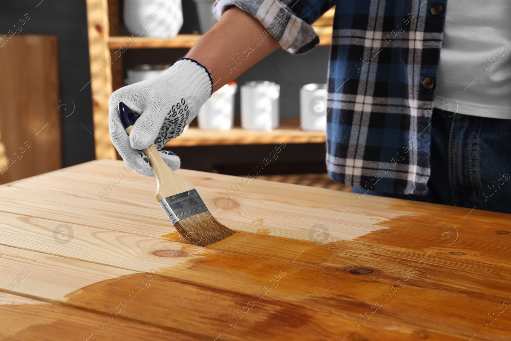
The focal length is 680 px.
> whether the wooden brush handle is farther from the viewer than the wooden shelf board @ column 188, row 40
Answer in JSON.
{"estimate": false}
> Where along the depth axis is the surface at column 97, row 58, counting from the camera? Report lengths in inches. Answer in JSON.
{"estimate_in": 62.9}
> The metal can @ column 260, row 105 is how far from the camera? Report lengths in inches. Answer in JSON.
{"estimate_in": 65.1}
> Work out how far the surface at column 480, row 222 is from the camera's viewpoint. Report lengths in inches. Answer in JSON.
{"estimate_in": 38.1}
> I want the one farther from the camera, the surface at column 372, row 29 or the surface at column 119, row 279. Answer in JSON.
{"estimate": "surface at column 372, row 29"}
